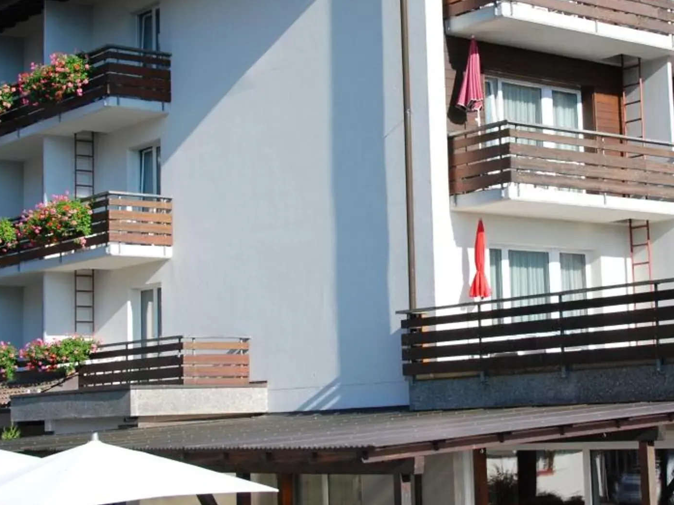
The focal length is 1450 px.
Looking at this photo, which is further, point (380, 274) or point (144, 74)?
point (144, 74)

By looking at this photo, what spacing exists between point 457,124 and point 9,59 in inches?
679

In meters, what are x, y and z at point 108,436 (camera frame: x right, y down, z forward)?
(-3.64, 2.95, 23.76)

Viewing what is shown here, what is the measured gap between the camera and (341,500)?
2520 centimetres

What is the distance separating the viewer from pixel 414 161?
2373 centimetres

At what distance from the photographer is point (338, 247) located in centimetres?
2544

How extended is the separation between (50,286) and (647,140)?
14.3 metres

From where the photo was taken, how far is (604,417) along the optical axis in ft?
57.0

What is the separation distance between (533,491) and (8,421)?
14.2 metres

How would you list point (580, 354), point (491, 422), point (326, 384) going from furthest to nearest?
point (326, 384) → point (580, 354) → point (491, 422)

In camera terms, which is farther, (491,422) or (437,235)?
(437,235)

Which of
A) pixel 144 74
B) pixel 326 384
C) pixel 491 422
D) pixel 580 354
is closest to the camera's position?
pixel 491 422

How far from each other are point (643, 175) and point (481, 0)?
4.14 metres

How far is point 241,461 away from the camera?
749 inches

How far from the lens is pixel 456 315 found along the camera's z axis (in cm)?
2277

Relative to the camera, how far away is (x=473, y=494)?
21844mm

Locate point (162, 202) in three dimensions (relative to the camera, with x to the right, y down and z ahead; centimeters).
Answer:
(-360, -105, 3041)

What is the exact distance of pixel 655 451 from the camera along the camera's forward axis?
68.7ft

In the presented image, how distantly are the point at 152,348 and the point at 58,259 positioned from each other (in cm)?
426

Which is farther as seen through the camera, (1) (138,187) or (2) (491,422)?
(1) (138,187)

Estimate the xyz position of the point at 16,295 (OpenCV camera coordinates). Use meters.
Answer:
(-7.81, 1.04, 36.34)

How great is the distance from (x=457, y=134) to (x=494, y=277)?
2587 millimetres

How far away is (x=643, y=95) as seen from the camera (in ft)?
84.5
